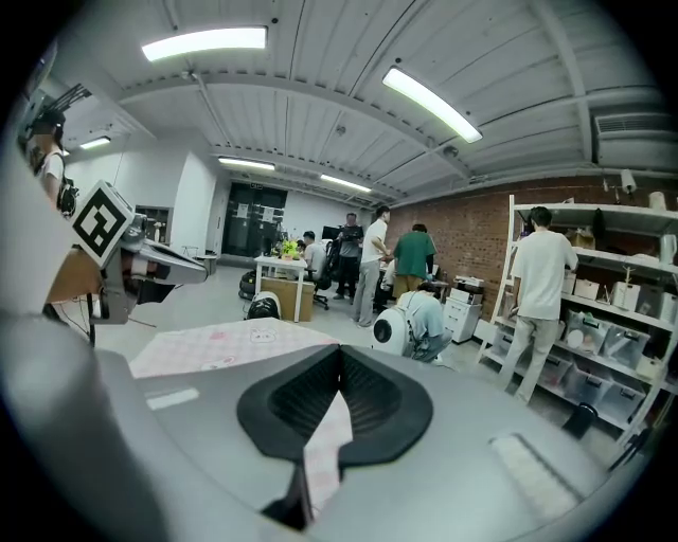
### Depth reading at the spread tablecloth near x=228, y=344? (in m) Number only.
0.35

### Taking pixel x=457, y=138 as the reference, how far behind it is pixel x=198, y=292 in depth? (in m) Number only.
0.56

### What's the distance from my viewpoint to pixel x=374, y=162? (in m) Number only.
2.88

### Which one is closer to the lens, pixel x=270, y=308 or pixel x=394, y=149, in this image?
pixel x=270, y=308

### Please report the distance between the lens and pixel x=431, y=161. (in m) Number only.
2.36

### How far into the scene is pixel x=450, y=195, counting from the camera? (in m) Number only.
2.70

### Let me check the distance from the spread tablecloth near x=228, y=344 to pixel x=431, y=161. (in m) Number only.
3.49

